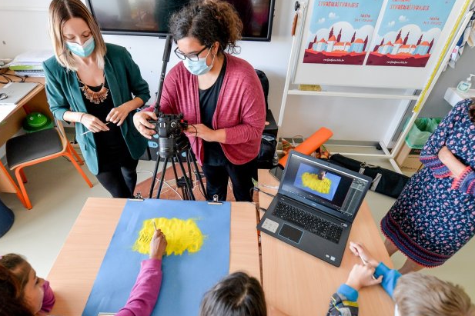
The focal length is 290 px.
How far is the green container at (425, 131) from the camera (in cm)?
278.3
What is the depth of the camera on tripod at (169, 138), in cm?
123.9
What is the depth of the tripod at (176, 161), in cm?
130.1
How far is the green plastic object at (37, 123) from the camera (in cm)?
270.5
